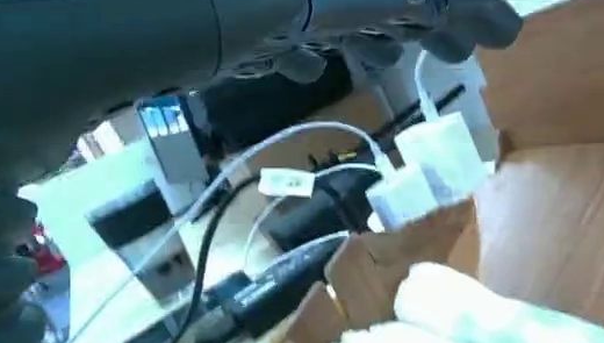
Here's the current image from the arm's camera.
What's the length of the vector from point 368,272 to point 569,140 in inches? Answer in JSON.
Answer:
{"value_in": 4.1}
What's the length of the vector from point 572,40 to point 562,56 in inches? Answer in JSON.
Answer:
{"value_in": 0.3}
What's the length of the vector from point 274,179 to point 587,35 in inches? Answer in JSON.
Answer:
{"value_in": 7.6}
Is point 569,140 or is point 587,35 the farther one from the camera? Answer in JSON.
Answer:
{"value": "point 569,140"}
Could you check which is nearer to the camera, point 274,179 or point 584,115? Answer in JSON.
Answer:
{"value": "point 584,115"}
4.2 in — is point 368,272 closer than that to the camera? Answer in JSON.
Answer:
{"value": false}
